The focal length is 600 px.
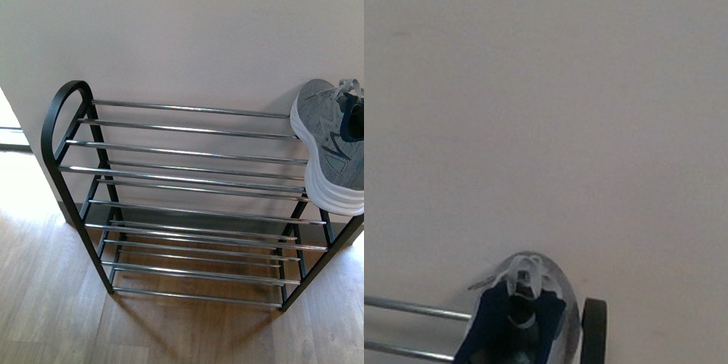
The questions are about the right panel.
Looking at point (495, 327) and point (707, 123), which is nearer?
point (495, 327)

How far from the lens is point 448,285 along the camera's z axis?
0.562m

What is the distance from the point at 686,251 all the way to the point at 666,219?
0.037 metres

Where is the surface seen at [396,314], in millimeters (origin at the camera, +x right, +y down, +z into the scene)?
(-152, 134, 582)

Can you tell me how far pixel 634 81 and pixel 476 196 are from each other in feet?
0.523

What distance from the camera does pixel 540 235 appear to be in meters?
0.536

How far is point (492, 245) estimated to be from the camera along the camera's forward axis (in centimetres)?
54.3

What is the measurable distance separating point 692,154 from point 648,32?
10.4 cm

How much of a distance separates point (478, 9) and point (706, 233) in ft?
0.869

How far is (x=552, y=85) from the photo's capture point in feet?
1.595

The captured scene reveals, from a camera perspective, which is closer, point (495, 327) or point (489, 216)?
point (495, 327)

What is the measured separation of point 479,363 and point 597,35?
258 mm

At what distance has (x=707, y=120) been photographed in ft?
1.626

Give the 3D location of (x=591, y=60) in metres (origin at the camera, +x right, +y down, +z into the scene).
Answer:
(0.032, -0.091, 0.478)

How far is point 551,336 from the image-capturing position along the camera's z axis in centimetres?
39.4

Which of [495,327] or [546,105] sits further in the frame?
[546,105]

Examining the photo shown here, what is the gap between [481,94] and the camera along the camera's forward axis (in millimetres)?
491

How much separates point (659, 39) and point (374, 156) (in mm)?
249

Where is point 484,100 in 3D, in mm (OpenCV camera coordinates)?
(-51, -65, 493)

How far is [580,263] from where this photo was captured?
54.6 centimetres

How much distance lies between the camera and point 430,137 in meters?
0.508
